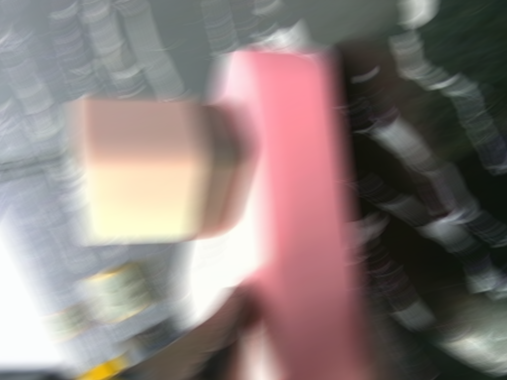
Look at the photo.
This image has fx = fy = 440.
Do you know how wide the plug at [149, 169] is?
~4.4 centimeters.
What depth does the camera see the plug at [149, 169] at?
~11.7 centimeters.
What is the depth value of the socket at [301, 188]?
~12.6 centimeters.
